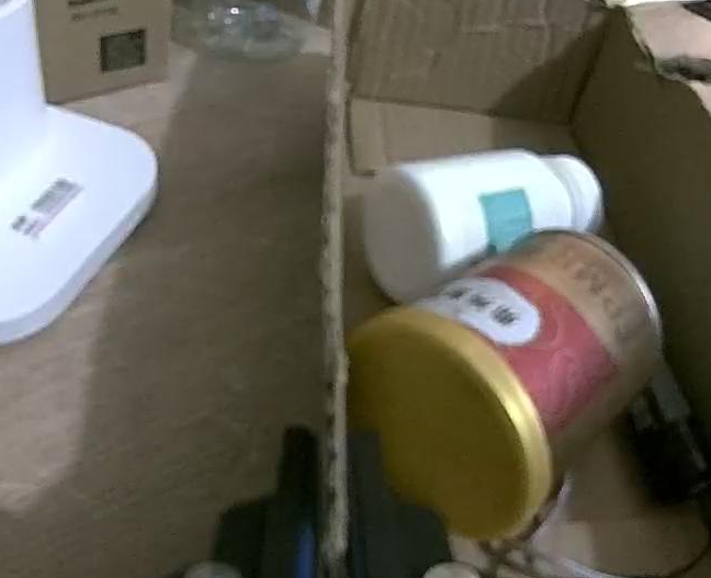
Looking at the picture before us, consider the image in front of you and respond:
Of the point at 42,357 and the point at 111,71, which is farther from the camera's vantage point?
the point at 111,71

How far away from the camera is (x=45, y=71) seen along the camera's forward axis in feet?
0.792

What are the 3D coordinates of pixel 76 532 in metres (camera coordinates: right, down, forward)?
(-0.066, 0.058, 0.143)

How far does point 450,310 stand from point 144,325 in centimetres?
9.5

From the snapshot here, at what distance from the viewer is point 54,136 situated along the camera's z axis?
22.1 centimetres

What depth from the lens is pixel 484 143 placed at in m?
0.276

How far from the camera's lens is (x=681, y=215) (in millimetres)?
205

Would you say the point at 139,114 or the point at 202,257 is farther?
the point at 139,114

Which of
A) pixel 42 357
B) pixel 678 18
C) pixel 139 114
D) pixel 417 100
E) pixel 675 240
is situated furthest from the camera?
pixel 678 18

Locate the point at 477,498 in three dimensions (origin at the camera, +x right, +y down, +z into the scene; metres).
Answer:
(0.025, 0.043, 0.132)

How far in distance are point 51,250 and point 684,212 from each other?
0.661 feet

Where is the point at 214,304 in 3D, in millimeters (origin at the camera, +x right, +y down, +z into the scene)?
(-42, 5, 198)

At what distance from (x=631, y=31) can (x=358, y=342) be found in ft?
0.626

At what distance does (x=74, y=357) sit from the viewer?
175 mm

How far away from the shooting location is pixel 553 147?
0.280m

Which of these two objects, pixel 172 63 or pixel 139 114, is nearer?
pixel 139 114

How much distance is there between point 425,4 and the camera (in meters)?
0.257

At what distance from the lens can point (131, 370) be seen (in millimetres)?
177

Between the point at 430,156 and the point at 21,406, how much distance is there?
0.585 ft

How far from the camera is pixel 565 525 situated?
164 millimetres

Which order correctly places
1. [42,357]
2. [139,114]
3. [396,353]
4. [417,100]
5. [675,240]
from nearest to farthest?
[396,353] → [42,357] → [675,240] → [139,114] → [417,100]

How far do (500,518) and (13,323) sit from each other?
135 mm

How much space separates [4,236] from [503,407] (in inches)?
6.03
